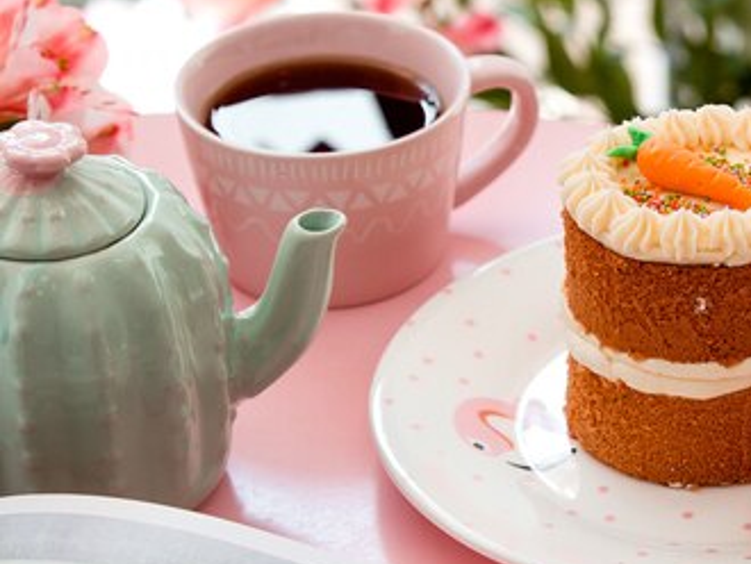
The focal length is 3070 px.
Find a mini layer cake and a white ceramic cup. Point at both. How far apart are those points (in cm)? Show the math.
Mini layer cake: pixel (702, 289), depth ≈ 86.8 cm
White ceramic cup: pixel (360, 180), depth ≈ 95.0 cm
Gap across the image ≈ 11.0 cm
Depth gap = 95.0 − 86.8 = 8.2 cm
Straight-line distance = √(gap across the image² + depth gap²) = √(11.0² + 8.2²) = 13.7 cm
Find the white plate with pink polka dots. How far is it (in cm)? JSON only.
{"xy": [713, 542], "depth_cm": 87.4}
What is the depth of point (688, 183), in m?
0.89
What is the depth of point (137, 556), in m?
0.82
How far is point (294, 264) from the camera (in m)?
0.88
